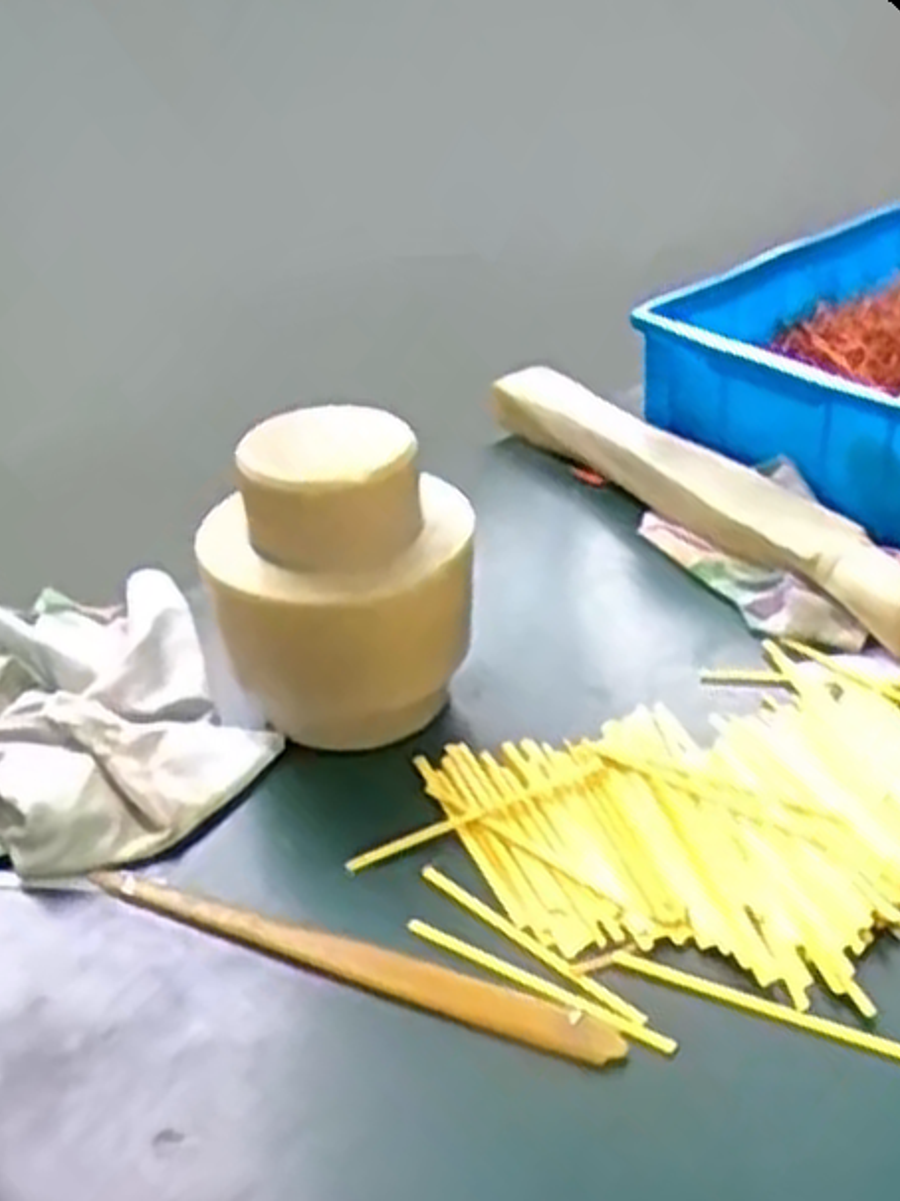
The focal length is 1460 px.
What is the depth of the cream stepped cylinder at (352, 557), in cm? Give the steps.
Endpoints: (334, 405), (334, 751)
Physical size ≈ 14.3 cm
Apparent size = 751 - 405 = 346 px
Depth = focal length * physical size / apparent size = 1460 * 14.3 / 346 = 60.3 cm
